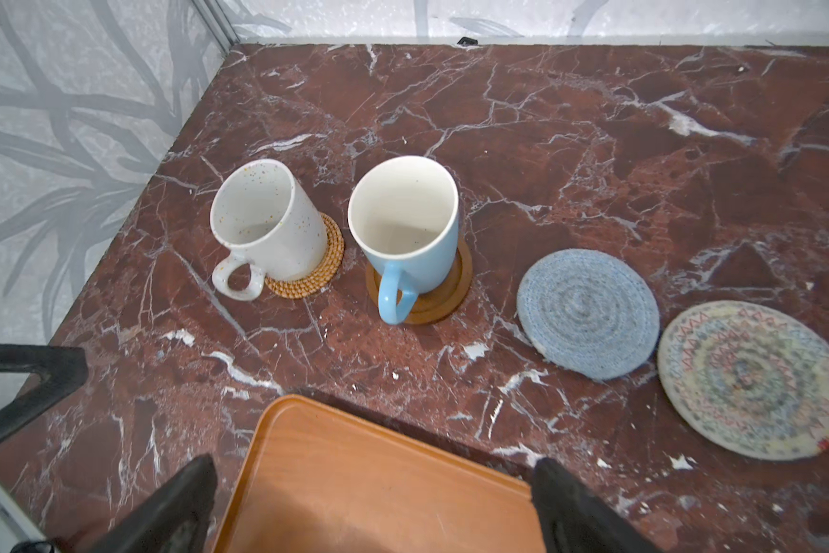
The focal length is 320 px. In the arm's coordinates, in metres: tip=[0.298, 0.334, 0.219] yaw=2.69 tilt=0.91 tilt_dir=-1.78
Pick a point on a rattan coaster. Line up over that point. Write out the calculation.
Rattan coaster: pixel (315, 276)
Going straight down, the gripper lands at: (435, 448)
Gap right in the picture ≈ -0.121 m
Gap up in the picture ≈ 0.166 m
Picture right, in the arm's axes = (cos(yaw), sin(yaw)) = (cos(2.69), sin(2.69)) = (-0.900, 0.436)
Picture up, in the arm's axes = (-sin(yaw), cos(yaw)) = (-0.436, -0.900)
Move = gap right × picture right + gap up × picture up = -0.121 × (-0.900, 0.436) + 0.166 × (-0.436, -0.900) = (0.037, -0.202) m
Target = tip + move = (0.298, 0.334) + (0.037, -0.202) = (0.335, 0.132) m
Length of the move = √(0.037² + (-0.202)²) = 0.205 m
Already lined up (within 0.02 m)? 0.205 ≥ 0.02, so no
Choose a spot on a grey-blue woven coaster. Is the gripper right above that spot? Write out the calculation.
Grey-blue woven coaster: pixel (587, 314)
Going straight down, the gripper lands at: (435, 448)
Gap right in the picture ≈ 0.137 m
Gap up in the picture ≈ 0.098 m
Picture right, in the arm's axes = (cos(yaw), sin(yaw)) = (cos(2.69), sin(2.69)) = (-0.900, 0.436)
Picture up, in the arm's axes = (-sin(yaw), cos(yaw)) = (-0.436, -0.900)
Move = gap right × picture right + gap up × picture up = 0.137 × (-0.900, 0.436) + 0.098 × (-0.436, -0.900) = (-0.166, -0.028) m
Target = tip + move = (0.298, 0.334) + (-0.166, -0.028) = (0.132, 0.306) m
Length of the move = √((-0.166)² + (-0.028)²) = 0.168 m
Lined up (within 0.02 m)? 0.168 ≥ 0.02, so no
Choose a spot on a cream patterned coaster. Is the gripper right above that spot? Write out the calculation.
Cream patterned coaster: pixel (745, 381)
Going straight down, the gripper lands at: (435, 448)
Gap right in the picture ≈ 0.226 m
Gap up in the picture ≈ 0.042 m
Picture right, in the arm's axes = (cos(yaw), sin(yaw)) = (cos(2.69), sin(2.69)) = (-0.900, 0.436)
Picture up, in the arm's axes = (-sin(yaw), cos(yaw)) = (-0.436, -0.900)
Move = gap right × picture right + gap up × picture up = 0.226 × (-0.900, 0.436) + 0.042 × (-0.436, -0.900) = (-0.222, 0.061) m
Target = tip + move = (0.298, 0.334) + (-0.222, 0.061) = (0.076, 0.395) m
Length of the move = √((-0.222)² + 0.061²) = 0.230 m
Lined up (within 0.02 m)? 0.230 ≥ 0.02, so no
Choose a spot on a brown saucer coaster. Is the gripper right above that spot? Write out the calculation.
Brown saucer coaster: pixel (448, 296)
Going straight down, the gripper lands at: (435, 448)
Gap right in the picture ≈ 0.023 m
Gap up in the picture ≈ 0.126 m
Picture right, in the arm's axes = (cos(yaw), sin(yaw)) = (cos(2.69), sin(2.69)) = (-0.900, 0.436)
Picture up, in the arm's axes = (-sin(yaw), cos(yaw)) = (-0.436, -0.900)
Move = gap right × picture right + gap up × picture up = 0.023 × (-0.900, 0.436) + 0.126 × (-0.436, -0.900) = (-0.076, -0.103) m
Target = tip + move = (0.298, 0.334) + (-0.076, -0.103) = (0.222, 0.231) m
Length of the move = √((-0.076)² + (-0.103)²) = 0.128 m
Lined up (within 0.02 m)? 0.128 ≥ 0.02, so no
